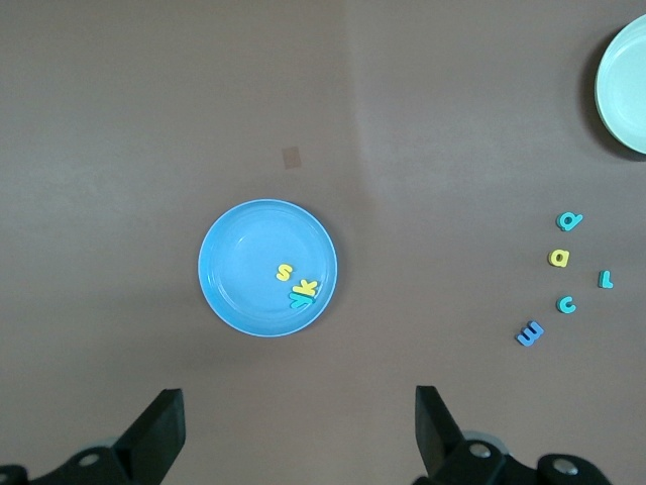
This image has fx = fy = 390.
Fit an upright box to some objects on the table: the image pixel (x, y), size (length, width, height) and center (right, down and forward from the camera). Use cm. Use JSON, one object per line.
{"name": "blue plate", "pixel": [267, 268], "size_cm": [19.4, 19.2, 2.0], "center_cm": [-7.9, 3.8, 56.8]}

